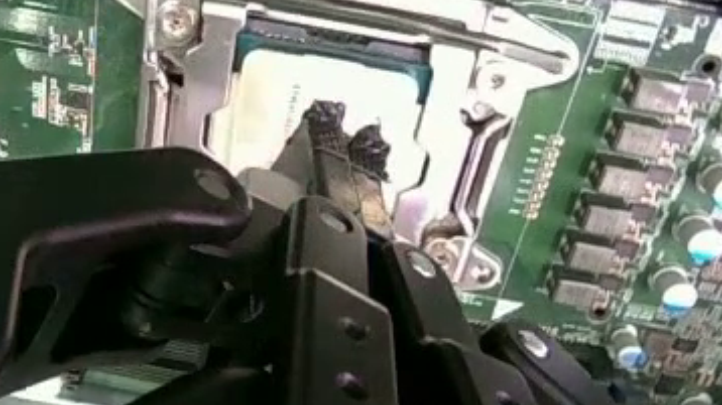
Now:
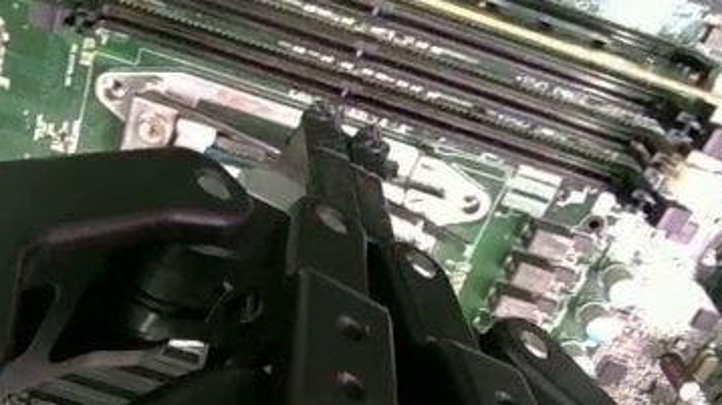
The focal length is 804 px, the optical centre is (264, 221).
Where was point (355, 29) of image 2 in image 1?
out of view
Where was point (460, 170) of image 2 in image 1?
[539, 21]
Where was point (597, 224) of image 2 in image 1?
[714, 66]
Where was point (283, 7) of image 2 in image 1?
out of view
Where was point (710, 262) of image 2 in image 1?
out of view
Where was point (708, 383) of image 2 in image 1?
out of view
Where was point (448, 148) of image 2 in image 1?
out of view
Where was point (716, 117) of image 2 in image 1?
out of view
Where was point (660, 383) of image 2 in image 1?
out of view
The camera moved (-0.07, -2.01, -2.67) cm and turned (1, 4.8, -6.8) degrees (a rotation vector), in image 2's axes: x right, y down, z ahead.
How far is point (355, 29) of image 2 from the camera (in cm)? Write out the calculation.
Same point in image 1: out of view, so can't triangulate
Depth ≈ 18.3 cm
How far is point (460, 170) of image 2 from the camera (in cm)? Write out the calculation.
Same point in image 1: (539, 21)
Lens distortion: small
Corrected for the turn = (539, 21) rotated by (-1, -4.8, 6.8) degrees = (485, 70)
Parallax in y = 70 - 170 = -100 px
Pixels from centre = 70 - 221 = -151 px
Depth = (focal length · move down - pixels from centre · move ahead) / parallax = (804 · (-2.01) - (-151) · (-2.67)) / (-100) = (-1616.04 - 403.17) / (-100) = -2019.21 / (-100) = 20.2 cm
